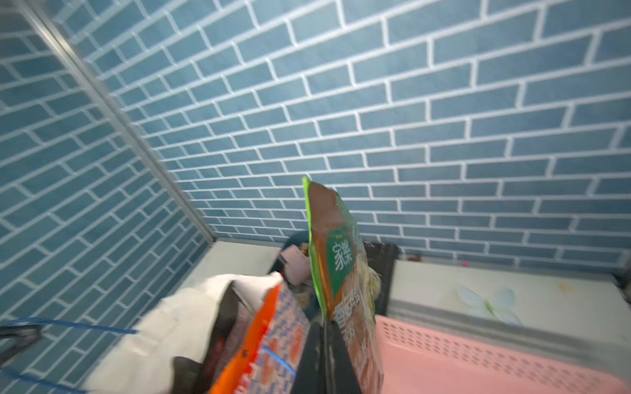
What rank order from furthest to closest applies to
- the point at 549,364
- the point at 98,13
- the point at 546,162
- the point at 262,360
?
1. the point at 98,13
2. the point at 546,162
3. the point at 549,364
4. the point at 262,360

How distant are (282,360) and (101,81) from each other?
2.737 ft

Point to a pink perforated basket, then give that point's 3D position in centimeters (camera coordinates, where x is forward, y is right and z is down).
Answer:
(477,358), at (37.4, 26.9, 24.3)

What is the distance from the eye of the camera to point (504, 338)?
418 millimetres

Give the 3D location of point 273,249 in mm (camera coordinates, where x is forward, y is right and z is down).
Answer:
(784, -157, 149)

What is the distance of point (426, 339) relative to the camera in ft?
1.31

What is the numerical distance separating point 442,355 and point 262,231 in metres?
0.62

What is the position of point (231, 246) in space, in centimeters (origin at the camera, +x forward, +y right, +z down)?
(87.0, -34.1, 15.5)

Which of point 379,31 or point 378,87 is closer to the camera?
point 379,31

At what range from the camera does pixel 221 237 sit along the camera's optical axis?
94.6 centimetres

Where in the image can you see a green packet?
(338,266)

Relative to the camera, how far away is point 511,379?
1.216ft

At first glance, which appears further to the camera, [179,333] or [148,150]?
[148,150]

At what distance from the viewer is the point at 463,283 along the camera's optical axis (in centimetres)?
50.7

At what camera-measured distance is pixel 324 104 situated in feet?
1.47

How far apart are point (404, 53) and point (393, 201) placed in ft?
0.94

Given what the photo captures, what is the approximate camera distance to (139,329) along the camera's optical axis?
33.5 centimetres

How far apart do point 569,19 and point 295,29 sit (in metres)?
0.37

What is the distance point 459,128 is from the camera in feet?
1.26
